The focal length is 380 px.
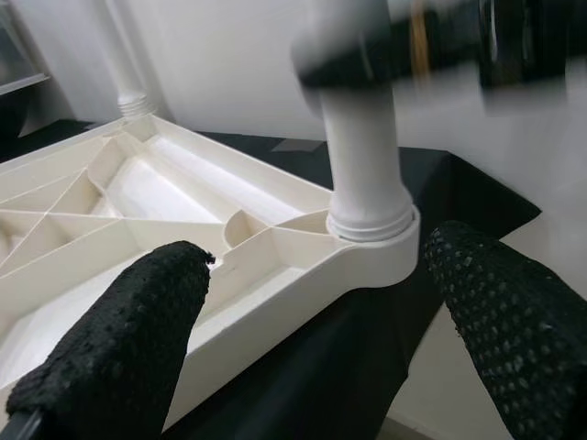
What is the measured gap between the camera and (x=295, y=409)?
0.602 ft

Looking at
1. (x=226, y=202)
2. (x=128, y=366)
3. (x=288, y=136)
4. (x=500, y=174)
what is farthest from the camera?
(x=288, y=136)

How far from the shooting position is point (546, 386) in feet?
0.198

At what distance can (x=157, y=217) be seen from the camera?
343 mm

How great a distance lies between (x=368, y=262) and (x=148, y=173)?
0.318 meters

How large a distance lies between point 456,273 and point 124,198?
14.78 inches

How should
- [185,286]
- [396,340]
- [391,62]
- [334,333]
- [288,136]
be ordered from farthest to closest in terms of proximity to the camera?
1. [288,136]
2. [396,340]
3. [334,333]
4. [391,62]
5. [185,286]

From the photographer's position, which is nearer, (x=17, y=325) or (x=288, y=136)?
(x=17, y=325)

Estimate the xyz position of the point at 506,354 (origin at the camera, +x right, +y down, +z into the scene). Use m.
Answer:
(0.039, 0.025, 0.069)

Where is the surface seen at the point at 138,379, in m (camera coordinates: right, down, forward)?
(-0.026, 0.027, 0.063)

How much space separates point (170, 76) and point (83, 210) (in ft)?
0.849

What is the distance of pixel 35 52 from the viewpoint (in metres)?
0.732

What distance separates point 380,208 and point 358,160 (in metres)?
0.030

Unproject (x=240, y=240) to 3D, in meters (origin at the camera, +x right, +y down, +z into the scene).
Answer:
(-0.036, 0.015, 0.260)

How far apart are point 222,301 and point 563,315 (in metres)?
0.186

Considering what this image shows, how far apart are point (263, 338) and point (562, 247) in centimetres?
33.6

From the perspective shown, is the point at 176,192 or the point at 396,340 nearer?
the point at 396,340

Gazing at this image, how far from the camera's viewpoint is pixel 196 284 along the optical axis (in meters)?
0.090

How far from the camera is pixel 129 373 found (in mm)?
61

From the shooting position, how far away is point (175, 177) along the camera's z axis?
15.40 inches

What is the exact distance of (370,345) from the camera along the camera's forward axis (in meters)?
0.222

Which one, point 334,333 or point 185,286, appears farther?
point 334,333

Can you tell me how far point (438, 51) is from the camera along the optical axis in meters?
0.144
